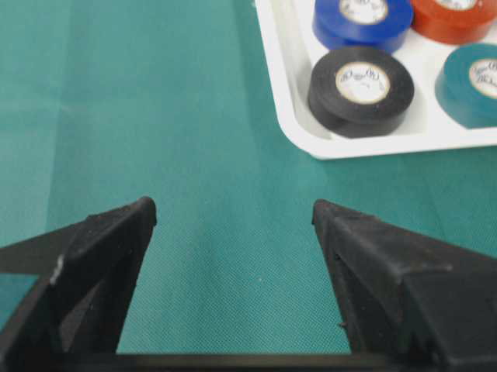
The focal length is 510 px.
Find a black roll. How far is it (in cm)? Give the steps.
Location: (360, 89)
Opposite edges: (309, 92), (413, 92)
Apparent size = 413 - 309 = 104 px
Physical size ≈ 6.9 cm
Depth = focal length · physical size / apparent size = 510 · 6.9 / 104 = 33.8 cm
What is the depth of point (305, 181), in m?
0.325
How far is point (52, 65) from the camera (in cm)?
37.7
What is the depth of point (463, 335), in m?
0.079
